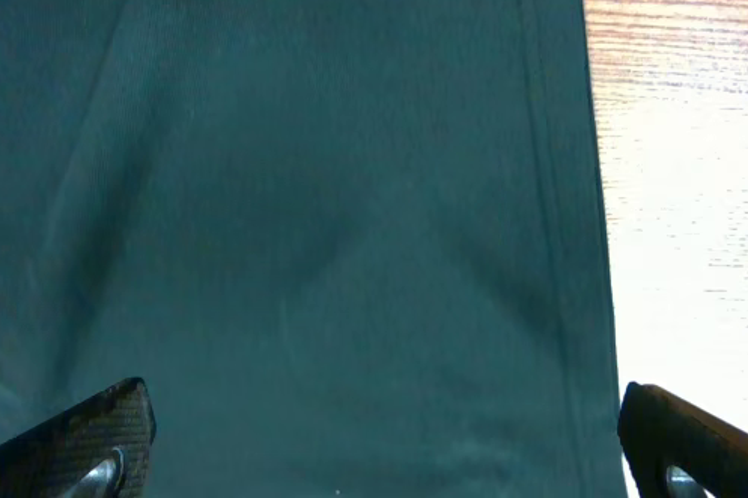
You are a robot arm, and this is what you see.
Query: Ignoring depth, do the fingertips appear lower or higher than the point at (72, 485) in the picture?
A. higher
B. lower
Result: A. higher
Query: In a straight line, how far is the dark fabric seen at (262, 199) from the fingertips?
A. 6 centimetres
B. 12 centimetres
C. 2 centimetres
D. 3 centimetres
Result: B. 12 centimetres
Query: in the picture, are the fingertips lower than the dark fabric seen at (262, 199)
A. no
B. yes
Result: B. yes
